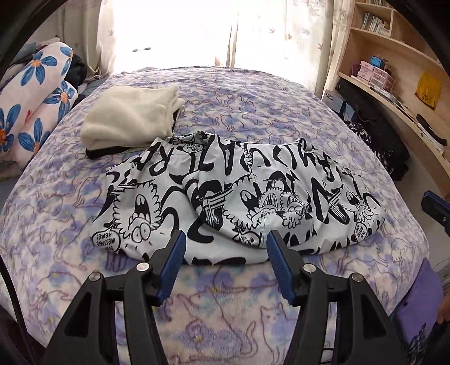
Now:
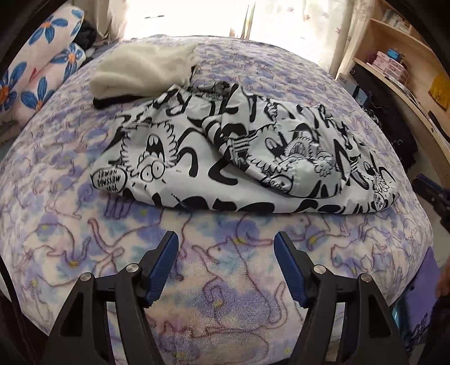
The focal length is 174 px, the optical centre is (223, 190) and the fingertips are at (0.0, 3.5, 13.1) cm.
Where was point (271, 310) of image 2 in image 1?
[243, 344]
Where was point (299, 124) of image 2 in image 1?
[273, 172]
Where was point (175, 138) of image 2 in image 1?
[159, 198]
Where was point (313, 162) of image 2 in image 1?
[282, 215]
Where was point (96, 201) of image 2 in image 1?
[97, 255]
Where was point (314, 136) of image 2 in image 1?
[287, 184]
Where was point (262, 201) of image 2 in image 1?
[234, 256]
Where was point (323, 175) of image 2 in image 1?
[292, 226]
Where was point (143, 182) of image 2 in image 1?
[134, 243]
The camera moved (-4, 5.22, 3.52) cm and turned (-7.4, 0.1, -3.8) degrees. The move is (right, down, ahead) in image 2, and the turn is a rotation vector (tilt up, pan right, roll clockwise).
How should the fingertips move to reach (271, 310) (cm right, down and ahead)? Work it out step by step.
Same point in image 1: (243, 344)
Lens distortion: too large to triangulate
Estimated depth ≈ 15.6 cm
Right of the camera ≈ 5.3 cm
Down from the camera ≈ 13.5 cm
Offset = (right, down, depth) − fingertips = (5.3, 13.5, 15.6) − (0.0, 3.5, 13.1) = (5.3, 10.0, 2.5) cm
Would closing now pinch that exact spot? no
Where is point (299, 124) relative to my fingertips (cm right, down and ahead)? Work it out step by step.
Same point in image 1: (273, 172)
Lens distortion: too large to triangulate
Estimated depth ≈ 28.3 cm
Right of the camera ≈ 14.0 cm
Down from the camera ≈ -12.3 cm
Offset = (right, down, depth) − fingertips = (14.0, -12.3, 28.3) − (0.0, 3.5, 13.1) = (14.0, -15.8, 15.2) cm
Would closing now pinch that exact spot? no
